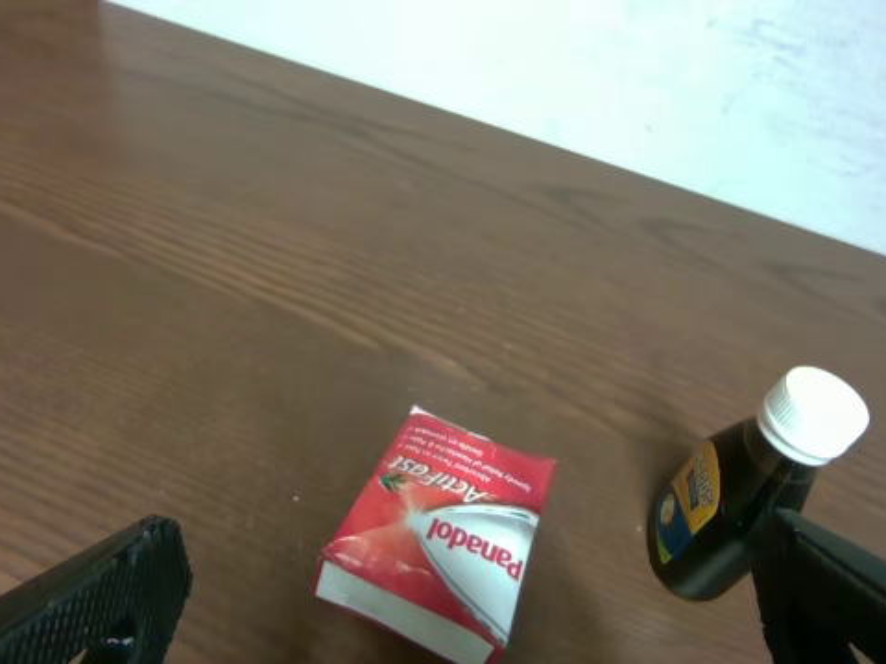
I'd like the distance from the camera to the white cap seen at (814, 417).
20.3 centimetres
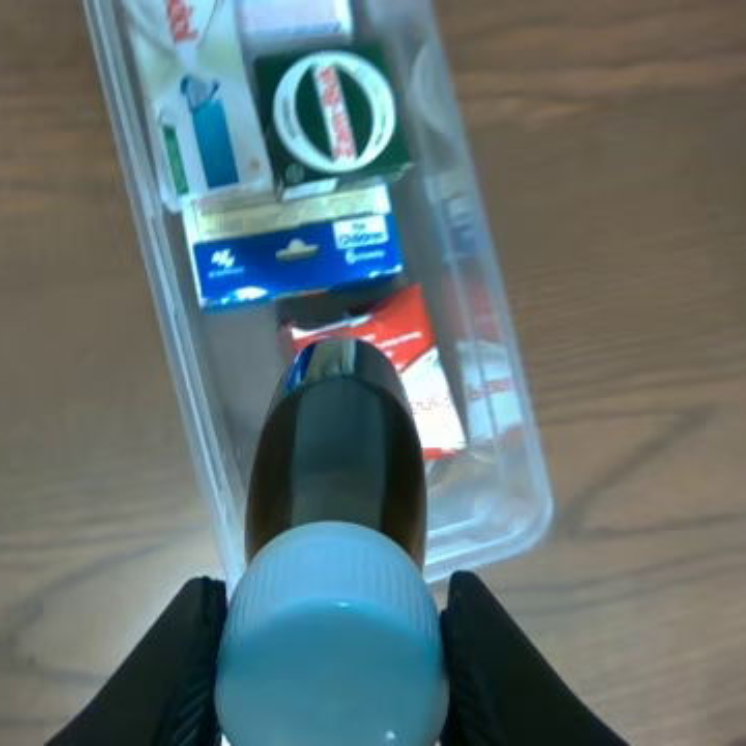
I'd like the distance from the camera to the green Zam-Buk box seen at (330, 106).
30.4 centimetres
